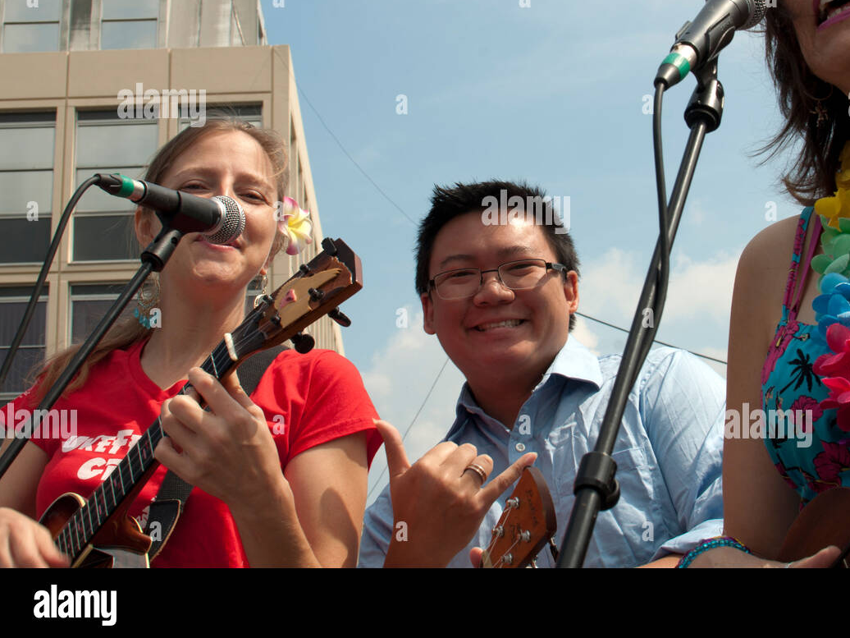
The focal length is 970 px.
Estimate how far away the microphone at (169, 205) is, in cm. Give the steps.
Edge pixels: (95, 184), (244, 214)
Real span parallel to the image plane ≈ 40.5 cm
Span in pixels = sqrt((244 - 95)^2 + (214 - 184)^2) = 152 px
Depth = focal length * real span / span in pixels = 970 * 40.5 / 152 = 258.5 cm
